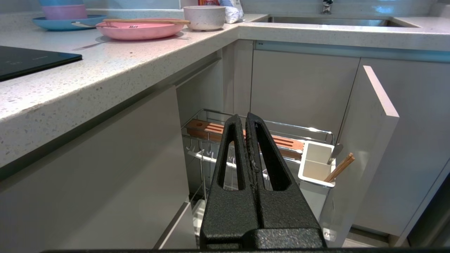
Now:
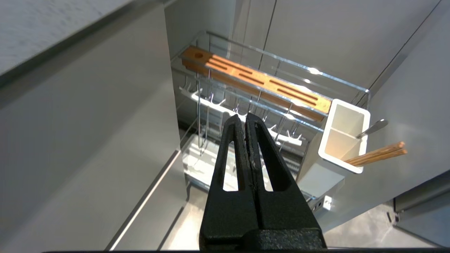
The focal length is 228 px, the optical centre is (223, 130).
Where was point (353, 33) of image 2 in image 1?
[310, 95]
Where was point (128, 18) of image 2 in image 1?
[156, 92]
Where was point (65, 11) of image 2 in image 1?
[133, 84]
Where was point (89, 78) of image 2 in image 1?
[134, 124]
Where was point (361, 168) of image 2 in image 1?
[333, 183]
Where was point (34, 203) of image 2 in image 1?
[94, 206]
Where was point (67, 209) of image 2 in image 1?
[109, 222]
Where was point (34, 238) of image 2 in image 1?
[88, 238]
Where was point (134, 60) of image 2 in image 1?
[158, 117]
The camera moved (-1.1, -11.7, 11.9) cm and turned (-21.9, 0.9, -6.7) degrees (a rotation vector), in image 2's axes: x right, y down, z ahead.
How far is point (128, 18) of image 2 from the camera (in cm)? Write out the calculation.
Match in image 1: (156, 92)
Lens distortion: small
With the camera's turn undone = (156, 92) rotated by (21.9, -0.9, 6.7) degrees = (152, -19)
Shift in y = -19 - 18 = -37 px
Pixels from centre = -19 - 130 = -149 px
Depth = (focal length × move down - pixels from centre × move ahead) / shift = (228 × (-11.7) - (-149) × 11.9) / (-37) = (-2667.6 - (-1773.1)) / (-37) = -894.5 / (-37) = 24.2 cm
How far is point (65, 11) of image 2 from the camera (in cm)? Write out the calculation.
Match in image 1: (133, 84)
Lens distortion: small
With the camera's turn undone = (133, 84) rotated by (21.9, -0.9, 6.7) degrees = (125, -34)
Shift in x = 125 - 65 = 60 px
Pixels from centre = 125 - 223 = -98 px
Depth = (focal length × move right - pixels from centre × move ahead) / shift = (228 × (-1.1) - (-98) × 11.9) / 60 = (-250.8 - (-1166.2)) / 60 = 915.4 / 60 = 15.3 cm
